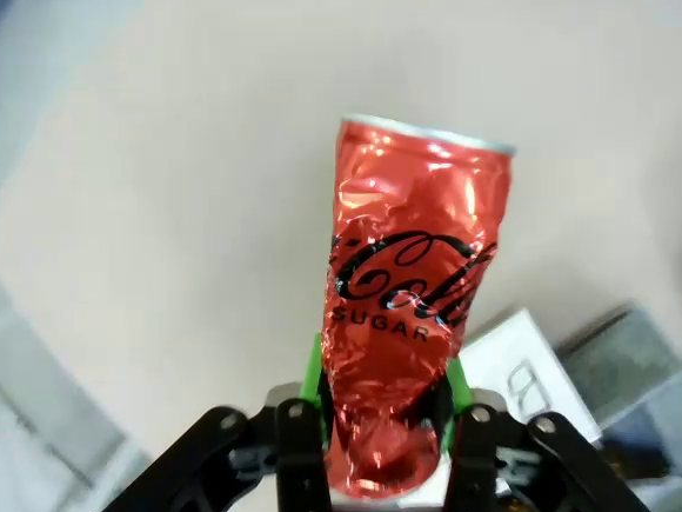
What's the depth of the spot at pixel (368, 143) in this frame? Approx. 10.3 centimeters
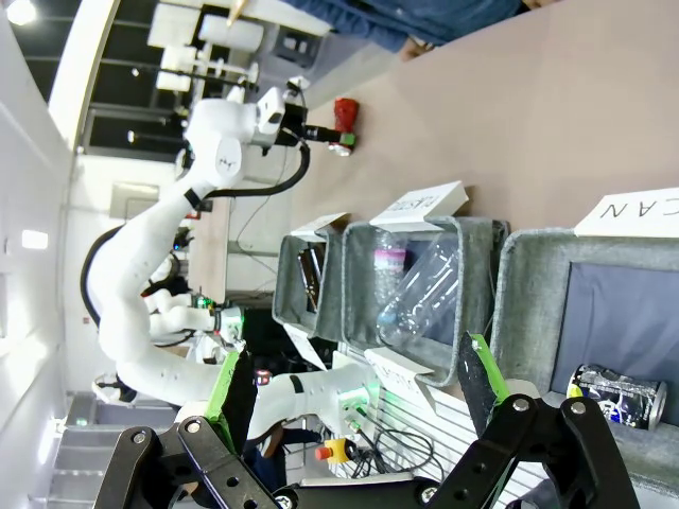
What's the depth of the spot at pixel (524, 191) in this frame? Approx. 46.8 centimeters
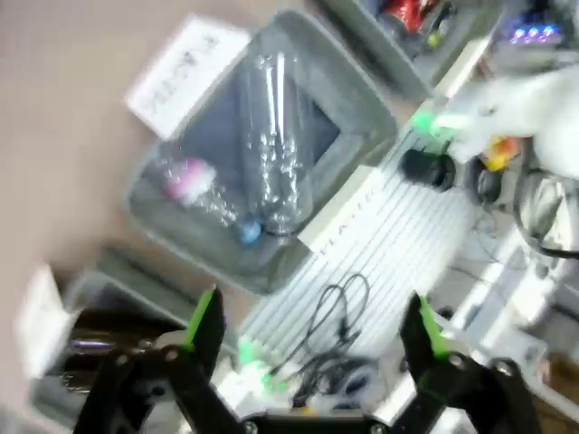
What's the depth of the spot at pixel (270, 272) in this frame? Approx. 40.6 centimeters
